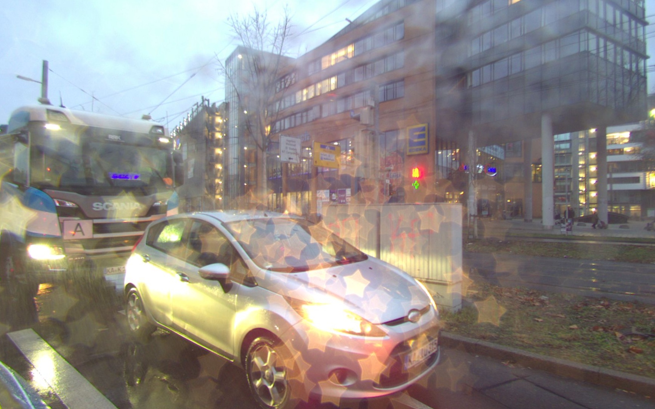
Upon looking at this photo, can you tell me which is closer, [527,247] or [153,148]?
[153,148]

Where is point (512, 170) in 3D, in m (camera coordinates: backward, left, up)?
(-67.28, -32.66, 5.84)

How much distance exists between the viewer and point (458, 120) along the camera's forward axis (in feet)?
130

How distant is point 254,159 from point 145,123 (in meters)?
61.2

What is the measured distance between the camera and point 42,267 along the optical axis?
18.0 ft

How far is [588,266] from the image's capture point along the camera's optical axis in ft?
35.7

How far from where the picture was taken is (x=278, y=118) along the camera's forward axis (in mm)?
8137

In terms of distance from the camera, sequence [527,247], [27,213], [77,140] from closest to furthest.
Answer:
[27,213]
[77,140]
[527,247]

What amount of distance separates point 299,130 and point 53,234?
49.7m

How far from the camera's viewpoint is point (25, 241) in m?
5.58

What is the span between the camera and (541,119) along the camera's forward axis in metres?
35.6

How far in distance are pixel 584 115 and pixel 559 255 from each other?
26539 mm

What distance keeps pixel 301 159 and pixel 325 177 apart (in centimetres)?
357

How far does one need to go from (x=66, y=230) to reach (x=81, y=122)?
1.70 m

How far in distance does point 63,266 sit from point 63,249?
0.24 m

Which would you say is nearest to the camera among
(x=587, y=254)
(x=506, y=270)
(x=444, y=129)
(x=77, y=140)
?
(x=77, y=140)

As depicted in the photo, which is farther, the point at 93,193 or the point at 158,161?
the point at 158,161

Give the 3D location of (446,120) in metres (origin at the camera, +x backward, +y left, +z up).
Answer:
(-40.88, -12.75, 8.79)

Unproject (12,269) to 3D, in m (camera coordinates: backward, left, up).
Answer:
(-5.71, 4.83, -0.97)

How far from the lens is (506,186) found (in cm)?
6576

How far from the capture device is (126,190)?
614cm

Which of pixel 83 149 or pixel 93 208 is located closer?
pixel 93 208

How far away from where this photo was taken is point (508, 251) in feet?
48.8
